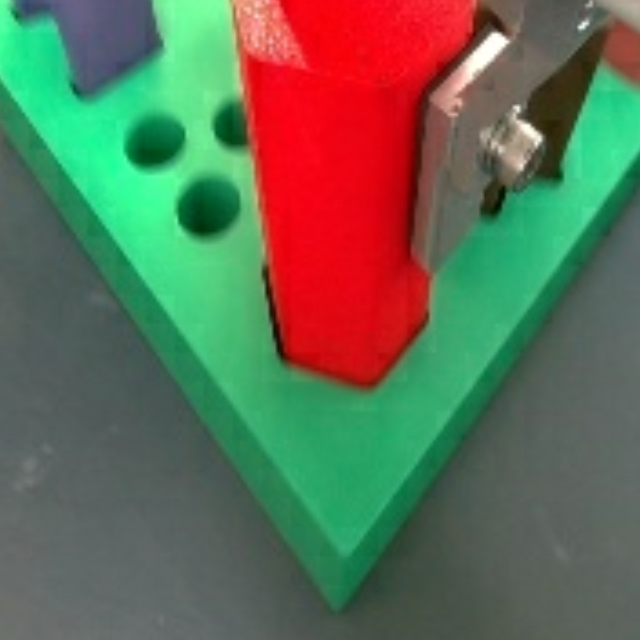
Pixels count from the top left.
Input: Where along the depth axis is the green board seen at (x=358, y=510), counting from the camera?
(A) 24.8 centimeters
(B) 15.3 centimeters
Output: (B) 15.3 centimeters
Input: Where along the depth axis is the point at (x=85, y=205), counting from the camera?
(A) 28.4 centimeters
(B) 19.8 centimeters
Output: (B) 19.8 centimeters
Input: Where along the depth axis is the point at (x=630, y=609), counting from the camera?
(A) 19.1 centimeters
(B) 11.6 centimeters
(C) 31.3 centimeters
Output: (A) 19.1 centimeters
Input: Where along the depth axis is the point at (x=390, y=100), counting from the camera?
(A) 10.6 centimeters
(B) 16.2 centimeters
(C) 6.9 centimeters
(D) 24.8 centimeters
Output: (A) 10.6 centimeters
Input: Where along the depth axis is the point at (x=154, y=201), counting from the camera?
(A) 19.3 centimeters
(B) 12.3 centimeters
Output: (A) 19.3 centimeters
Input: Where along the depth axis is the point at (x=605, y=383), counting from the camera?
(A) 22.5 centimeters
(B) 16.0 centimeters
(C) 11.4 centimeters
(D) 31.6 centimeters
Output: (A) 22.5 centimeters
